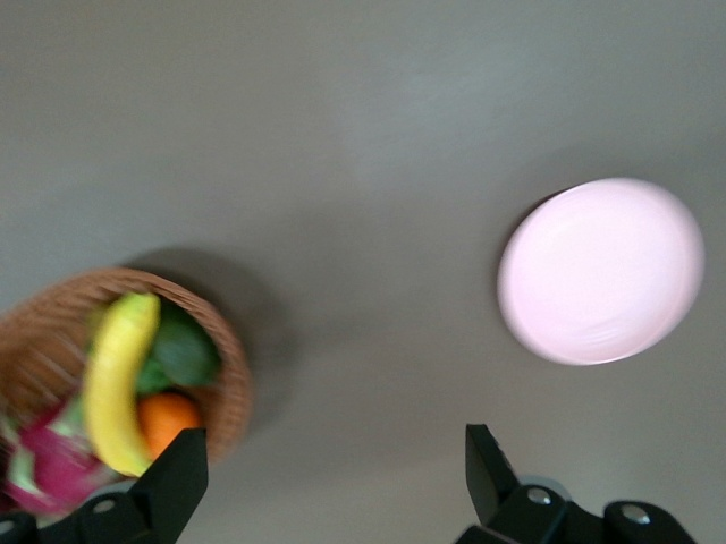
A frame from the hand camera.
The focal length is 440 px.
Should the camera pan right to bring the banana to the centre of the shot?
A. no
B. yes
A
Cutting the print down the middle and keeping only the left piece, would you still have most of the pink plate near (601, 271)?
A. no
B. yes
A
